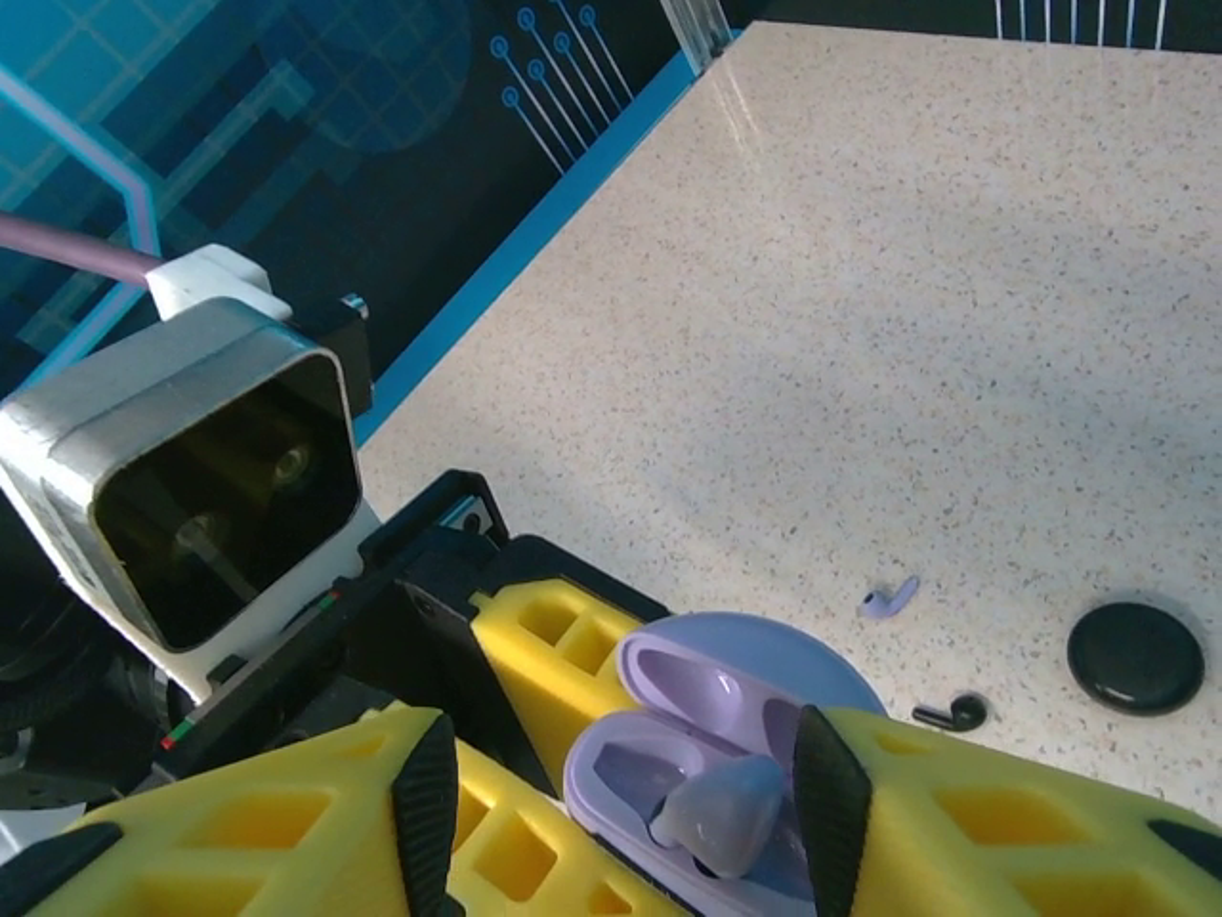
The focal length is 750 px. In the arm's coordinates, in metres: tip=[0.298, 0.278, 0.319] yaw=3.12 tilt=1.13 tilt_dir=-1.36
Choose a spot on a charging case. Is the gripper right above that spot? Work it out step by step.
Charging case: pixel (722, 682)
Spot straight below the gripper: (692, 779)
Error right in the image: about 0.007 m
Error up in the image: about 0.013 m
Image right, in the arm's axes = (cos(yaw), sin(yaw)) = (cos(3.12), sin(3.12)) = (-1.000, 0.022)
Image up, in the arm's axes = (-sin(yaw), cos(yaw)) = (-0.022, -1.000)
Move = error right * image right + error up * image up = 0.007 * (-1.000, 0.022) + 0.013 * (-0.022, -1.000) = (-0.007, -0.013) m
New position = tip + move = (0.298, 0.278) + (-0.007, -0.013) = (0.291, 0.265) m
Length of the move = sqrt((-0.007)^2 + (-0.013)^2) = 0.015 m
Lined up (within 0.02 m)? 0.015 < 0.02, so yes
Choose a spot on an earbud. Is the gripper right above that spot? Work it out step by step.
Earbud: pixel (718, 812)
Spot straight below the gripper: (692, 779)
Error right in the image: about 0.004 m
Error up in the image: about -0.005 m
Image right, in the arm's axes = (cos(yaw), sin(yaw)) = (cos(3.12), sin(3.12)) = (-1.000, 0.022)
Image up, in the arm's axes = (-sin(yaw), cos(yaw)) = (-0.022, -1.000)
Move = error right * image right + error up * image up = 0.004 * (-1.000, 0.022) + (-0.005) * (-0.022, -1.000) = (-0.004, 0.005) m
New position = tip + move = (0.298, 0.278) + (-0.004, 0.005) = (0.294, 0.283) m
Length of the move = sqrt((-0.004)^2 + 0.005^2) = 0.006 m
Lined up (within 0.02 m)? 0.006 < 0.02, so yes
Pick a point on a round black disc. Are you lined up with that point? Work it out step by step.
Round black disc: pixel (1135, 658)
Spot straight below the gripper: (692, 779)
Error right in the image: about 0.101 m
Error up in the image: about 0.089 m
Image right, in the arm's axes = (cos(yaw), sin(yaw)) = (cos(3.12), sin(3.12)) = (-1.000, 0.022)
Image up, in the arm's axes = (-sin(yaw), cos(yaw)) = (-0.022, -1.000)
Move = error right * image right + error up * image up = 0.101 * (-1.000, 0.022) + 0.089 * (-0.022, -1.000) = (-0.103, -0.087) m
New position = tip + move = (0.298, 0.278) + (-0.103, -0.087) = (0.195, 0.191) m
Length of the move = sqrt((-0.103)^2 + (-0.087)^2) = 0.135 m
Lined up (within 0.02 m)? 0.135 >= 0.02, so no
